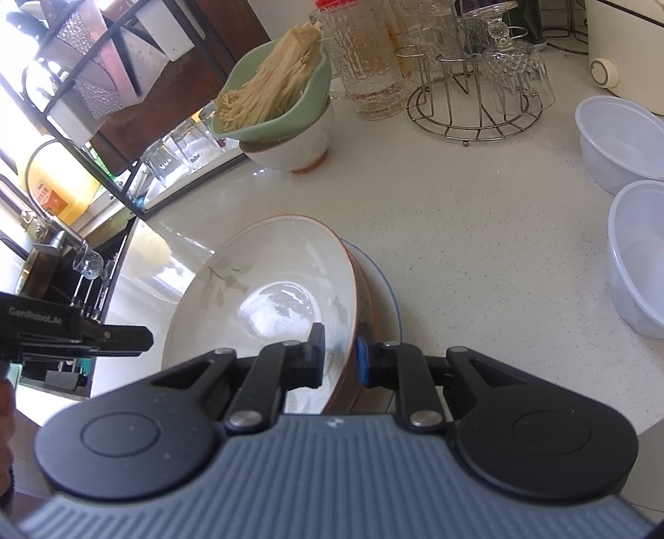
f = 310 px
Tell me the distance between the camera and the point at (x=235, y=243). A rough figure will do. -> 23 cm from the camera.
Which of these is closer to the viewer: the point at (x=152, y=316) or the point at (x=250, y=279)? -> Should be the point at (x=250, y=279).
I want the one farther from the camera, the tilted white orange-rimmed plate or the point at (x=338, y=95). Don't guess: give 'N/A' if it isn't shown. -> the point at (x=338, y=95)
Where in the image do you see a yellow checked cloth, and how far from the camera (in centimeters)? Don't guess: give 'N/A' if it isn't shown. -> N/A
